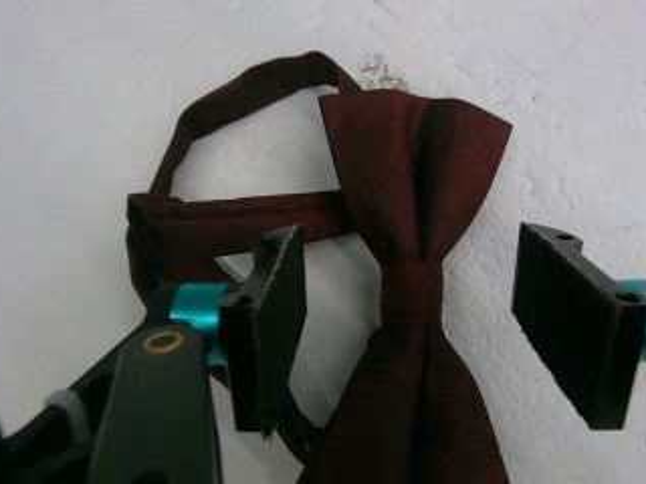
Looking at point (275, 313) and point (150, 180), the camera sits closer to point (275, 313).
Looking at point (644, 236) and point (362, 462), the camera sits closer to point (362, 462).
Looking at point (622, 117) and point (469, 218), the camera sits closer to point (469, 218).
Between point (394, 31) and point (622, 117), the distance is 82 millimetres.
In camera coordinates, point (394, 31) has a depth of 150 millimetres.
